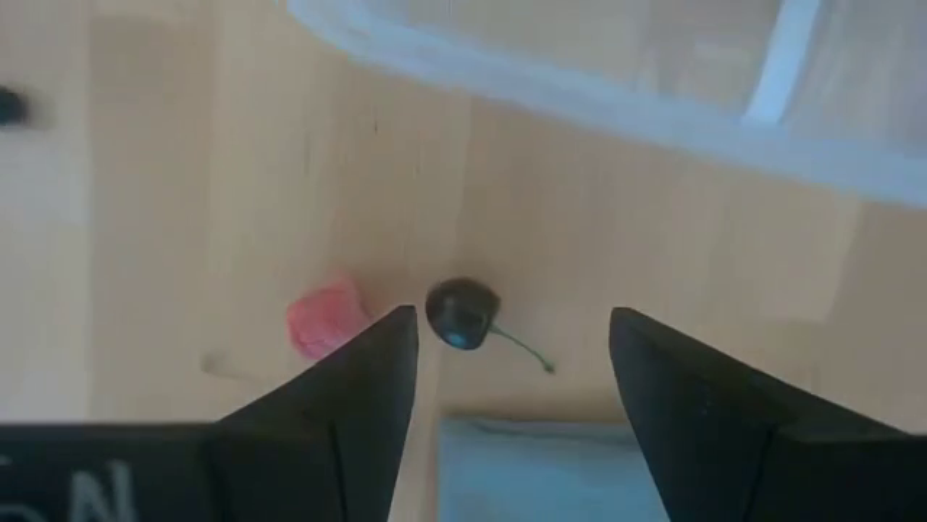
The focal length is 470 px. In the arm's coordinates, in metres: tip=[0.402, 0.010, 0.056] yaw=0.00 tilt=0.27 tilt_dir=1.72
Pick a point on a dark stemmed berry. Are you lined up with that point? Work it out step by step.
Dark stemmed berry: pixel (464, 315)
Spot straight below the gripper: (501, 300)
Offset right in the picture ≈ -0.013 m
Offset up in the picture ≈ -0.004 m
Picture right, in the arm's axes = (cos(yaw), sin(yaw)) = (cos(0.00), sin(0.00)) = (1.000, 0.000)
Picture up, in the arm's axes = (-sin(yaw), cos(yaw)) = (0.000, 1.000)
Move = offset right * picture right + offset up * picture up = -0.013 * (1.000, 0.000) + (-0.004) * (0.000, 1.000) = (-0.013, -0.004) m
Goal = tip + move = (0.402, 0.010) + (-0.013, -0.004) = (0.389, 0.006) m
Distance to move = sqrt((-0.013)^2 + (-0.004)^2) = 0.014 m
Lined up (within 0.02 m)? 0.014 < 0.02, so yes
